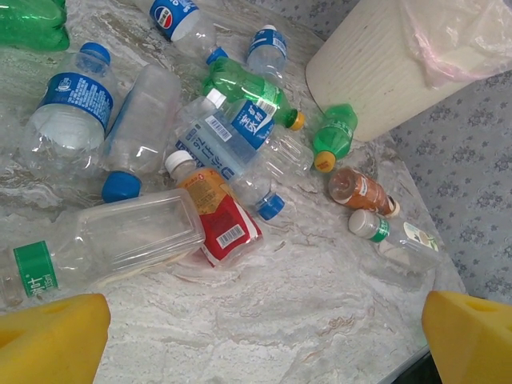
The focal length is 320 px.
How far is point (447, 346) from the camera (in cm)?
8.2
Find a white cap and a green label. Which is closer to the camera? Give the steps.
White cap: at (180, 156), depth ≈ 33.7 cm
Green label: at (38, 278), depth ≈ 21.2 cm
Compare the depths: 21.2 < 33.7
Closer to the camera: green label
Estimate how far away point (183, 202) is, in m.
0.28
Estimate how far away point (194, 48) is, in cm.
44.5
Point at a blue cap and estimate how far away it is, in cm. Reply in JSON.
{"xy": [122, 186], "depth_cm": 27.4}
